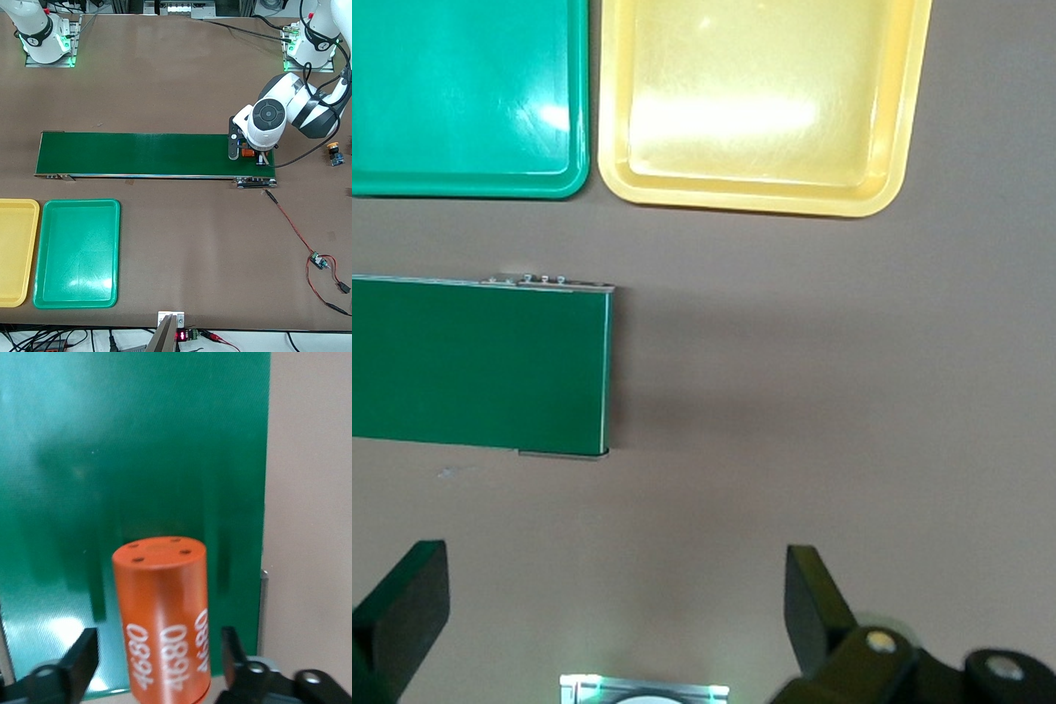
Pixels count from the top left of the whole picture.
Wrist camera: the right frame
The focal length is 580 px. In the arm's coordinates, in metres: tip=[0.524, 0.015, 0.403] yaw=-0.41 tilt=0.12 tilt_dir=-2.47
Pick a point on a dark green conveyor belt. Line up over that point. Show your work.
Dark green conveyor belt: pixel (389, 355)
Where the gripper would land: (668, 319)
Offset right in the picture ≈ -0.246 m
Offset up in the picture ≈ -0.021 m
Picture right, in the arm's axes = (cos(yaw), sin(yaw)) = (cos(-0.41), sin(-0.41)) = (0.917, -0.399)
Picture up, in the arm's axes = (-sin(yaw), cos(yaw)) = (0.399, 0.917)
Move = offset right × picture right + offset up × picture up = -0.246 × (0.917, -0.399) + (-0.021) × (0.399, 0.917) = (-0.234, 0.079) m
New position = tip + move = (0.524, 0.015) + (-0.234, 0.079) = (0.290, 0.094) m
Distance to move = √((-0.234)² + 0.079²) = 0.247 m
Lined up to begin with (within 0.02 m)? 0.247 ≥ 0.02, so no
